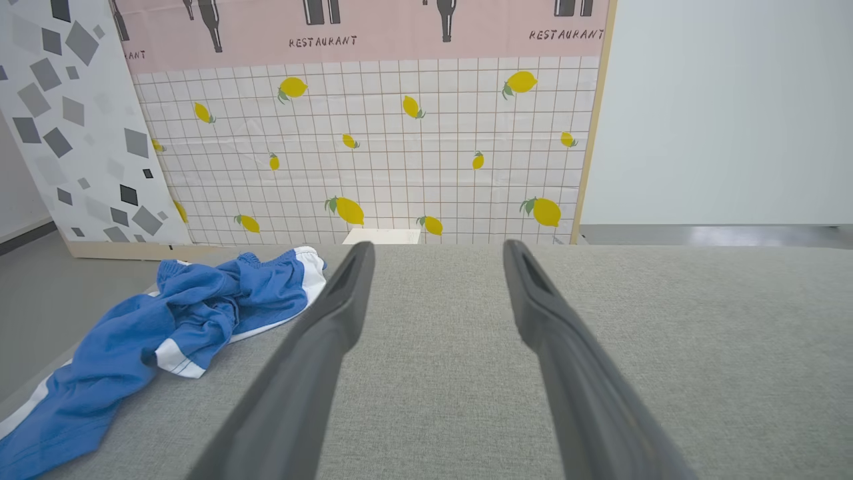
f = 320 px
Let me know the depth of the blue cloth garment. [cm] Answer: roughly 28.6 cm
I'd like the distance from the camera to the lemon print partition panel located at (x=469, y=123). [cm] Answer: roughly 85.4 cm
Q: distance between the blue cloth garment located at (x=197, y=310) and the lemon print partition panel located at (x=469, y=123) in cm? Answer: roughly 74.1 cm
